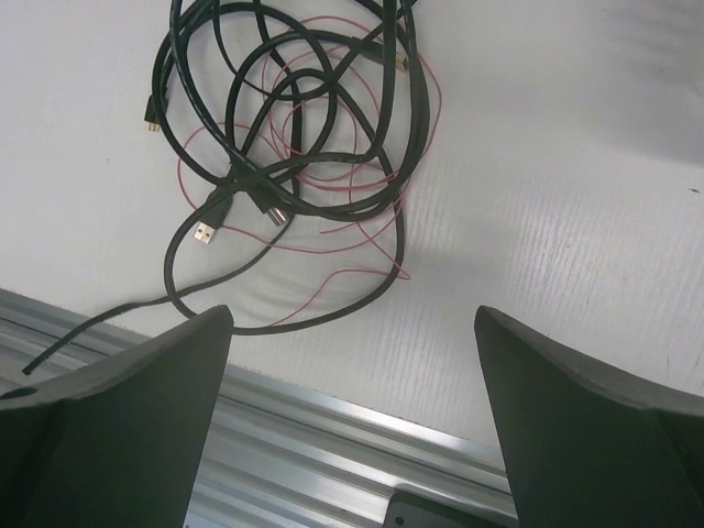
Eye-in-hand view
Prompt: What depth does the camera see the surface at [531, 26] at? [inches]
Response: Roughly 10.1 in.

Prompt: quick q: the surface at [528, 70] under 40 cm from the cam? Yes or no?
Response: Yes.

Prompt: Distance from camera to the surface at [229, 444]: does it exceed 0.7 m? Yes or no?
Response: No.

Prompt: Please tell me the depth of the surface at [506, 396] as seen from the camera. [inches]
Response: About 4.7 in from the camera.

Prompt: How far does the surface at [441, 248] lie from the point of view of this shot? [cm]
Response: Close to 27.6 cm.

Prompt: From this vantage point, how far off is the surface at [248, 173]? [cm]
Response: Somewhere near 27.5 cm.

